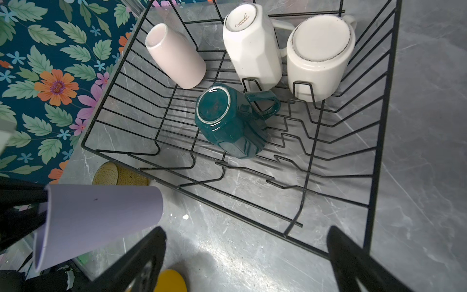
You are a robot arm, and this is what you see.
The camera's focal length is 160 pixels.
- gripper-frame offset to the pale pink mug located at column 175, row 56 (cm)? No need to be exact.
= 13 left; 9 up; 28 forward
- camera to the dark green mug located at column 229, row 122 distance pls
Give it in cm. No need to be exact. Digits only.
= 19
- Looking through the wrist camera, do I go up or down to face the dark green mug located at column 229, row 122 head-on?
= up
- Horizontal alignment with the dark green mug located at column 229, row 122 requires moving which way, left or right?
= left
